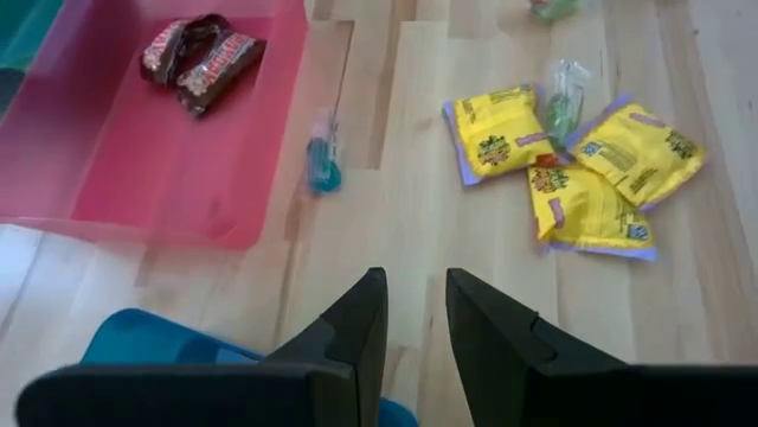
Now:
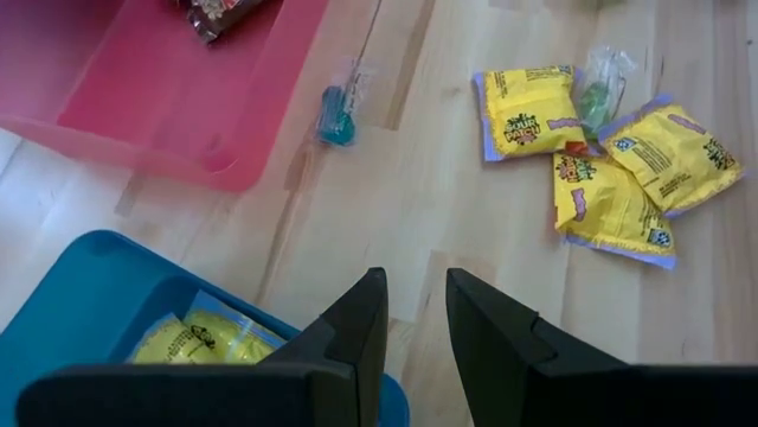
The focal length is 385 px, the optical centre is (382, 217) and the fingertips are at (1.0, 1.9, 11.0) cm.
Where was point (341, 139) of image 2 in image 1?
[330, 185]
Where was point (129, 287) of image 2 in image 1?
[157, 355]
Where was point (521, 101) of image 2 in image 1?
[489, 124]
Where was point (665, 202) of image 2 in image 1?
[637, 197]
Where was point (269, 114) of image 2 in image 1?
[260, 175]
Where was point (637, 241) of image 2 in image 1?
[618, 238]
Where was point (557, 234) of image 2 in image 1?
[540, 243]
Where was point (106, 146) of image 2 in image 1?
[119, 231]
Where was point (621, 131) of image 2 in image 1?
[586, 136]
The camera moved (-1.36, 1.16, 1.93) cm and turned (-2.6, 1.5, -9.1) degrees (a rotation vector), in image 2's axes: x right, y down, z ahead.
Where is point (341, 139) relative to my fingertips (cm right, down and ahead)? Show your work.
Match in image 1: (330, 185)
Lens distortion: small
Without the rotation = (330, 185) rotated by (2.6, -1.5, 9.1) degrees = (327, 159)
Disparity in y = 159 − 139 = 20 px
Pixels from centre = 159 − 217 = -58 px
Depth = (focal length × move down − pixels from centre × move ahead) / disparity = (385 × 1.16 − (-58) × 1.93) / 20 = (446.6 − (-111.94)) / 20 = 558.54 / 20 = 27.9 cm
Right of the camera = (x − centre x) × depth / focal length = (341 − 382) × 27.9 / 385 = -3.0 cm
Down from the camera = (y − centre y) × depth / focal length = (139 − 217) × 27.9 / 385 = -5.7 cm
Offset = (right, down, depth) − fingertips = (-3.0, -5.7, 27.9) − (1.0, 1.9, 11.0) = (-4.0, -7.6, 16.9) cm
Between the fingers? no
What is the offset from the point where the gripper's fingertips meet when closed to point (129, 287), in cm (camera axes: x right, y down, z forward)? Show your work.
Match in image 1: (157, 355)
Lens distortion: small
Without the rotation = (157, 355) rotated by (2.6, -1.5, 9.1) degrees = (129, 300)
Disparity in y = 300 − 287 = 13 px
Pixels from centre = 300 − 217 = 83 px
Depth = (focal length × move down − pixels from centre × move ahead) / disparity = (385 × 1.16 − 83 × 1.93) / 13 = (446.6 − 160.19) / 13 = 286.41 / 13 = 22.0 cm
Right of the camera ≈ -14.6 cm
Down from the camera ≈ 4.1 cm
Offset = (right, down, depth) − fingertips = (-14.6, 4.1, 22.0) − (1.0, 1.9, 11.0) = (-15.6, 2.2, 11.0) cm
Between the fingers? no
